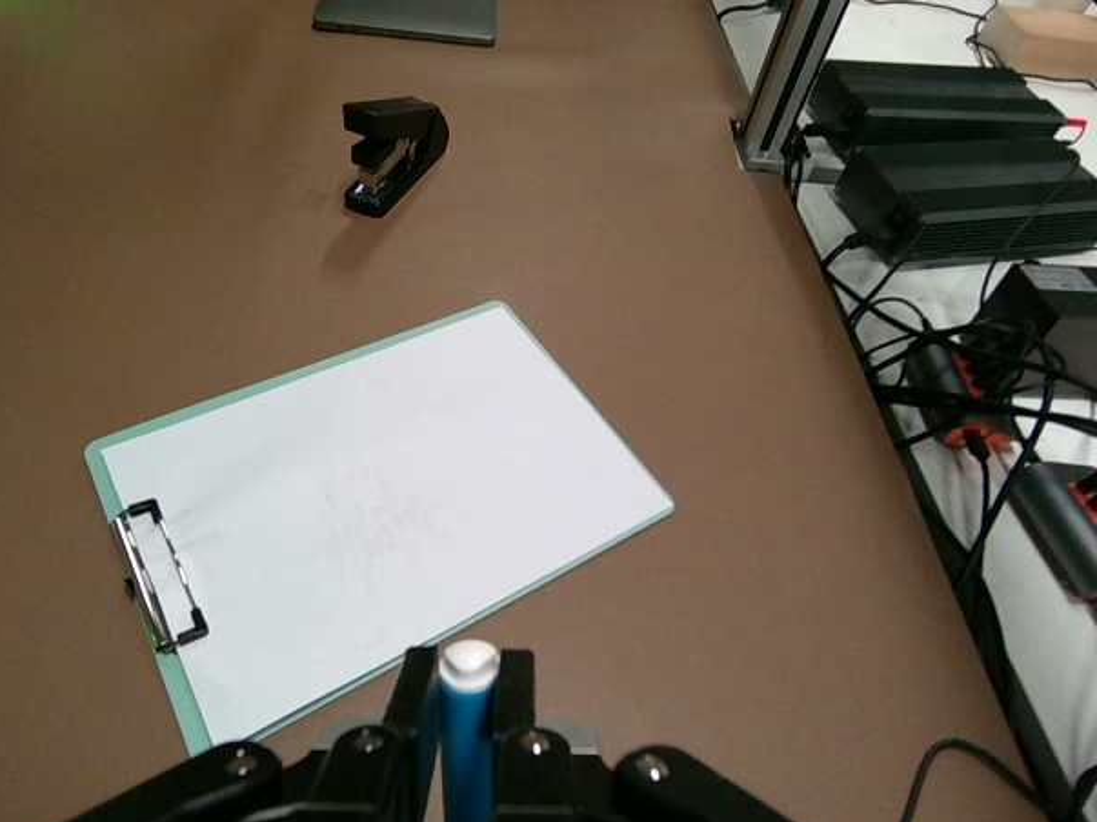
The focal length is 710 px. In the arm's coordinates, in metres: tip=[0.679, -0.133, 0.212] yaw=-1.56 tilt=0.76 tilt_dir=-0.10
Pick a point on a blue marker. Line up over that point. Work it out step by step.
Blue marker: at (466, 764)
Where the gripper would land: (472, 695)
Gap right in the image ≈ -0.001 m
Gap up in the image ≈ -0.017 m
Image right, in the arm's axes = (cos(yaw), sin(yaw)) = (cos(-1.56), sin(-1.56)) = (0.011, -1.000)
Image up, in the arm's axes = (-sin(yaw), cos(yaw)) = (1.000, 0.011)
Move = gap right × image right + gap up × image up = -0.001 × (0.011, -1.000) + (-0.017) × (1.000, 0.011) = (-0.017, 0.001) m
Target = tip + move = (0.679, -0.133) + (-0.017, 0.001) = (0.662, -0.132) m
Distance to move = √((-0.017)² + 0.001²) = 0.017 m
Lined up already (within 0.02 m)? 0.017 < 0.02, so yes
